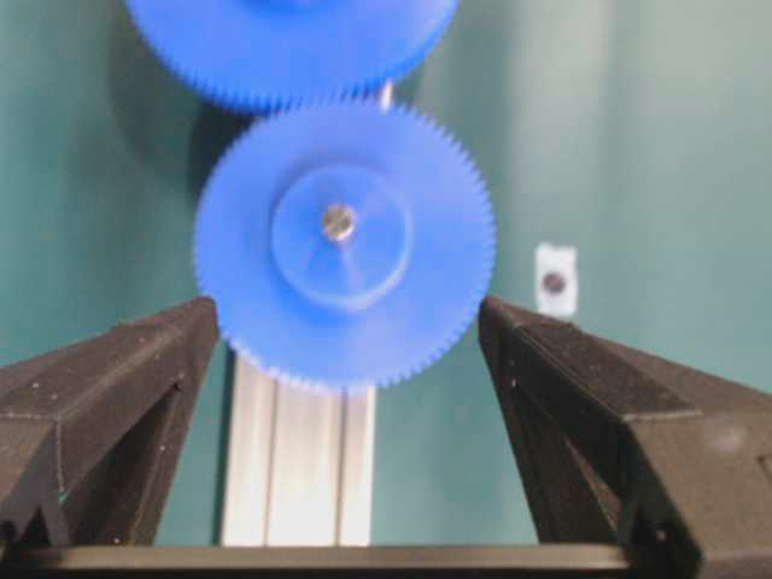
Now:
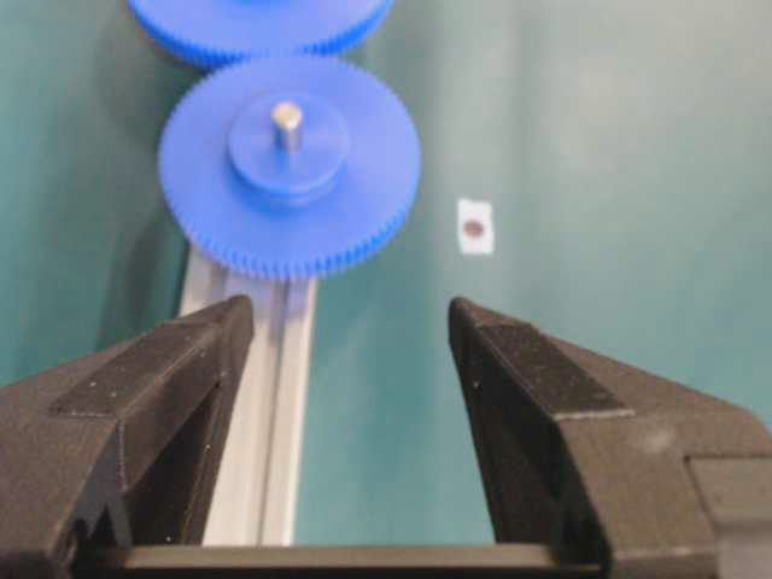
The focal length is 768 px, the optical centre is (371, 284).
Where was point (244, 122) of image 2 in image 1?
[287, 211]
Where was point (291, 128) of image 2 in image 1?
[343, 235]
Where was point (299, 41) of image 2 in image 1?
[347, 80]
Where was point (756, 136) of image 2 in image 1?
out of view
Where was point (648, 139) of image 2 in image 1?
[765, 156]
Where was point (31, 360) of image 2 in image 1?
hidden
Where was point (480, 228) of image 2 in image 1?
[562, 282]
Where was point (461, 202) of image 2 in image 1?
[540, 248]
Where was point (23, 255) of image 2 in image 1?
[57, 330]
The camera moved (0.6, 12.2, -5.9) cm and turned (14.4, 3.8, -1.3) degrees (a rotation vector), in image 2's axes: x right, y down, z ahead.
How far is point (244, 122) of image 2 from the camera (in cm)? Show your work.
Match in image 1: (287, 211)
Lens distortion: small
Corrected for the turn = (287, 211) rotated by (-14.4, -3.8, 1.3) degrees = (233, 403)
Disparity in y = 403 - 122 = 281 px
Pixels from centre = 403 - 284 = 119 px
Depth = (focal length × move down - pixels from centre × move ahead) / disparity = (768 × 12.2 - 119 × (-5.9)) / 281 = (9369.6 - (-702.1)) / 281 = 10071.7 / 281 = 35.8 cm
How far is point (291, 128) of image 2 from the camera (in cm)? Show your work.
Match in image 1: (343, 235)
Lens distortion: small
Corrected for the turn = (343, 235) rotated by (-14.4, -3.8, 1.3) degrees = (290, 429)
Disparity in y = 429 - 128 = 301 px
Pixels from centre = 429 - 284 = 145 px
Depth = (focal length × move down - pixels from centre × move ahead) / disparity = (768 × 12.2 - 145 × (-5.9)) / 301 = (9369.6 - (-855.5)) / 301 = 10225.1 / 301 = 34.0 cm
